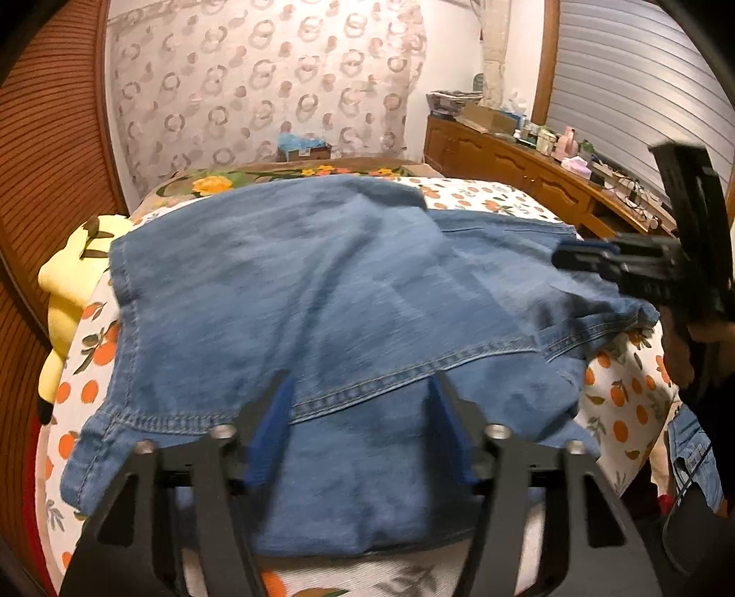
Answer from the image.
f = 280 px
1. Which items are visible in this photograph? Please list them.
Visible are a blue denim garment, a bed with a printed sheet, a yellow plush toy, a patterned curtain, a wooden cabinet with assorted items on it, and black gripper parts.
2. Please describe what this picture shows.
The picture shows a blue denim garment spread out on a bed in a furnished room, with black gripper jaws in the foreground and another black device held at the right.
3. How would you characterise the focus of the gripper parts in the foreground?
Noticeably blurred
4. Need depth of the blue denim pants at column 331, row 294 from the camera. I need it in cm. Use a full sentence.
From where the picture was taken, the blue denim pants at column 331, row 294 is about 16.7 centimeters away.
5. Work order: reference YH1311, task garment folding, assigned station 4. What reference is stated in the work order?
The stated reference is YH1311.
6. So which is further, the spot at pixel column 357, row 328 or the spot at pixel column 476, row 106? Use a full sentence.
Comparing how far the spot at pixel column 357, row 328 and the spot at pixel column 476, row 106 are from the camera, the farther is the spot at pixel column 476, row 106.
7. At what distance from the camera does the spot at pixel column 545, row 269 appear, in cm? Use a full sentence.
The estimated depth of the spot at pixel column 545, row 269 from the camera is 24.8 centimeters.
